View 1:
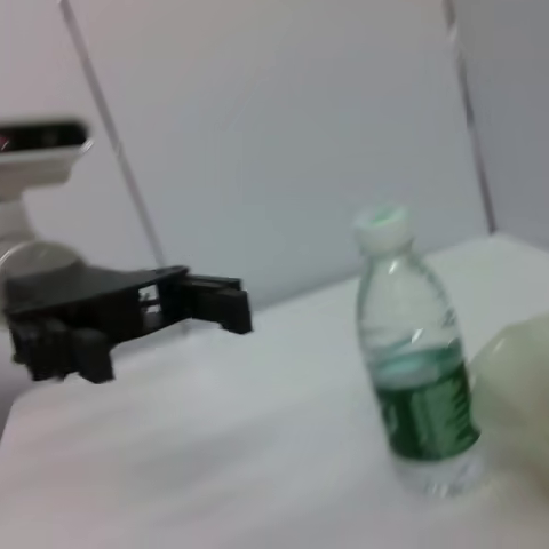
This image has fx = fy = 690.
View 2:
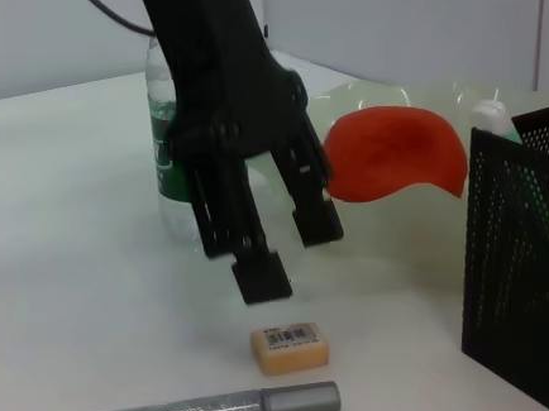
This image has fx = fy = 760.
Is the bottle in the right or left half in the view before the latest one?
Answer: Right.
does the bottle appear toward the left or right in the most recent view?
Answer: Left.
